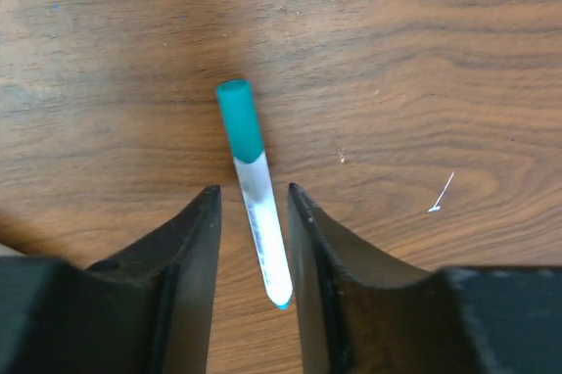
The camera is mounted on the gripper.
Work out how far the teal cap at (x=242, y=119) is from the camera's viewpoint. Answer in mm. Approx. 143 millimeters.
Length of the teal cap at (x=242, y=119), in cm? Approx. 3.3 centimeters.
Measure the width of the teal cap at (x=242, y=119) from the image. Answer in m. Approx. 0.013 meters.
